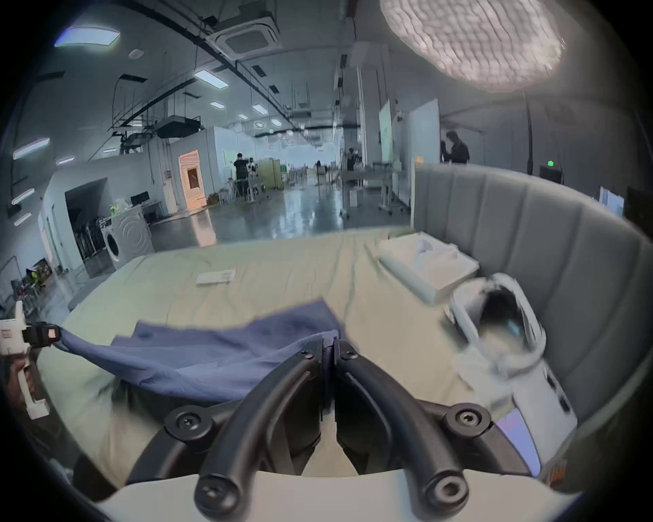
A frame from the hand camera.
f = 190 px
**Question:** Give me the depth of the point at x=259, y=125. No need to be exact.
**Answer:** 5.7 m

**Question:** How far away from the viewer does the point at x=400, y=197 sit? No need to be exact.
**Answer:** 3.9 m

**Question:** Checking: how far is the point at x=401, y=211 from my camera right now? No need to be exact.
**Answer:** 3.3 m

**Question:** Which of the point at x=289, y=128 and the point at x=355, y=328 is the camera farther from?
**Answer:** the point at x=289, y=128

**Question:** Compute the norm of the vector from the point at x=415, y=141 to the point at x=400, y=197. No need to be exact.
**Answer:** 1.5 m

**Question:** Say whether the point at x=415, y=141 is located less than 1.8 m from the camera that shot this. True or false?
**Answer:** false

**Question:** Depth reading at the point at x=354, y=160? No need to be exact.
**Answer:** 5.8 m

